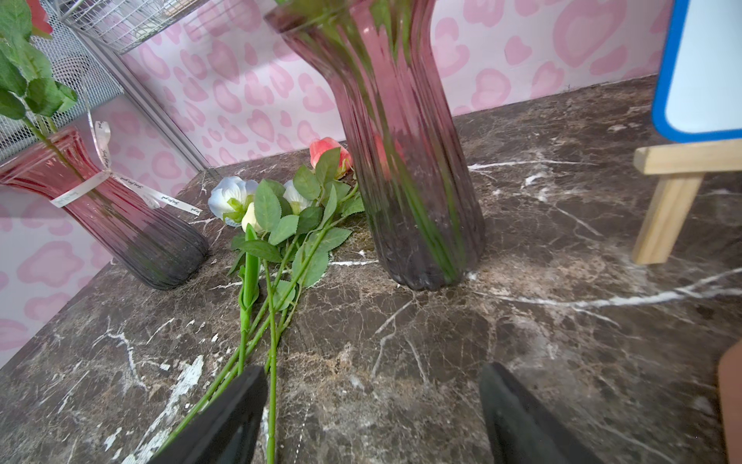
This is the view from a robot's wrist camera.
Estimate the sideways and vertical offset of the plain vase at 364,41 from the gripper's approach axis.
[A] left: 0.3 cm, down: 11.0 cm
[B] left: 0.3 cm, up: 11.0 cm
[B]
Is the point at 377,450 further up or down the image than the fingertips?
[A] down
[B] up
[A]
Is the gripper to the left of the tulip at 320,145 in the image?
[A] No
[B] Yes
[A]
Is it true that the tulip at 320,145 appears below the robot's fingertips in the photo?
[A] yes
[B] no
[B]
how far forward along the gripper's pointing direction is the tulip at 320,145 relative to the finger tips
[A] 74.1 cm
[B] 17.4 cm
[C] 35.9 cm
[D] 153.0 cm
[C]
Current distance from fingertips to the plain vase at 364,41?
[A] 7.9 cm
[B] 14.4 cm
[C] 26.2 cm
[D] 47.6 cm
[B]
